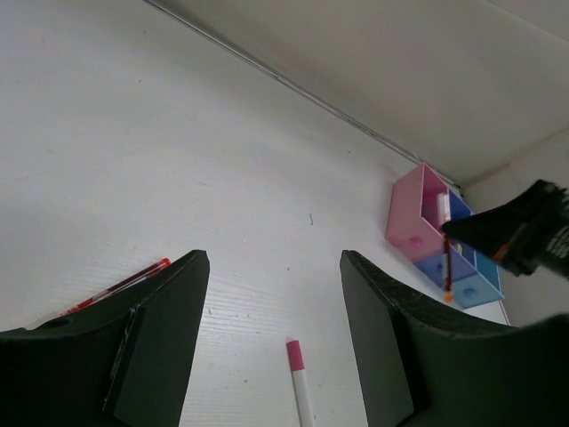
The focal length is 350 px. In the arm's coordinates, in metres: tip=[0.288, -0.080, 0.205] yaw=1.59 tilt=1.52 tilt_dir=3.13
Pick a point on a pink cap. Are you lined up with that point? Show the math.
Pink cap: at (295, 355)
Where the gripper would land if it went straight down: (137, 354)
Gap right in the image ≈ 0.159 m
Gap up in the image ≈ 0.022 m
Image right, in the arm's axes = (cos(yaw), sin(yaw)) = (cos(1.59), sin(1.59)) = (-0.019, 1.000)
Image up, in the arm's axes = (-sin(yaw), cos(yaw)) = (-1.000, -0.019)
Move = gap right · image right + gap up · image up = 0.159 · (-0.019, 1.000) + 0.022 · (-1.000, -0.019) = (-0.025, 0.159) m
Goal = tip + move = (0.288, -0.080) + (-0.025, 0.159) = (0.263, 0.079) m
Distance to move = √((-0.025)² + 0.159²) = 0.161 m
Lined up (within 0.02 m)? 0.161 ≥ 0.02, so no
